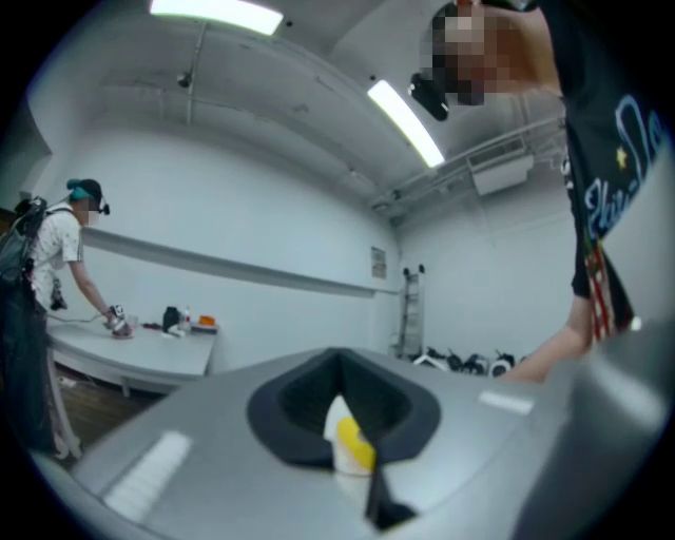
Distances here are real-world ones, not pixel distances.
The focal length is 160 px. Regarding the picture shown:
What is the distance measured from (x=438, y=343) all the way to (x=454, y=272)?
1247 mm

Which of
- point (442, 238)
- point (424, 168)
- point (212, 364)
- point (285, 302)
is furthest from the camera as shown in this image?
point (442, 238)

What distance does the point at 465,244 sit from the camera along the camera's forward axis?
2.273 metres

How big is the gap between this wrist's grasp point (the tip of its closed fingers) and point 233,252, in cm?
169.0

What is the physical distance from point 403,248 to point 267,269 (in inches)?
108.40

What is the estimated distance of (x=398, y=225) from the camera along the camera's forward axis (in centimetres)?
344.3

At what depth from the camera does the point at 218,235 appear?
133.3 cm

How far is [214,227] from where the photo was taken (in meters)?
1.315

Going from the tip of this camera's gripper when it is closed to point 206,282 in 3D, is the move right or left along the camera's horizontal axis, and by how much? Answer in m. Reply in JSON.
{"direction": "left", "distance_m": 1.295}

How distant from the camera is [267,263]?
1616 millimetres

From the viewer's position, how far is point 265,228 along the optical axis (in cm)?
165.1

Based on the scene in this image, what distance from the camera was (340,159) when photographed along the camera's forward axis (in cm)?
194.7

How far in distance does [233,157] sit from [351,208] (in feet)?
6.258

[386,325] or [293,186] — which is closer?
[293,186]

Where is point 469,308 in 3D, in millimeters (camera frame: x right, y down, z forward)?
(2068, 611, 2063)

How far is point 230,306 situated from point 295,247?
3.197 ft

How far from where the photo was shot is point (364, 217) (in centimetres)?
279.6

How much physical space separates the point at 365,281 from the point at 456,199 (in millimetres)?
2336

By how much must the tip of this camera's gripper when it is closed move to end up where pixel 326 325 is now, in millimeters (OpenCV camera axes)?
(-177, 689, 1941)

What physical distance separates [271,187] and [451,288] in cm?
312.2

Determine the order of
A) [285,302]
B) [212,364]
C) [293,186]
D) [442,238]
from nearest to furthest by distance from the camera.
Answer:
[212,364], [285,302], [293,186], [442,238]

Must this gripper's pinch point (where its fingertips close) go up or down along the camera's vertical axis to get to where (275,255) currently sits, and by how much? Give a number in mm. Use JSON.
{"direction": "up", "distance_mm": 212}

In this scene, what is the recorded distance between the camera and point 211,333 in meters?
1.172

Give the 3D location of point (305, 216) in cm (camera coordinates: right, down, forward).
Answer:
(-44.4, -70.3, 200.6)

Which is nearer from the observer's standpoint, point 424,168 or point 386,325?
point 424,168

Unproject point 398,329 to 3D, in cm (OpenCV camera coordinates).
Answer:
(117.8, 119.3, 295.4)
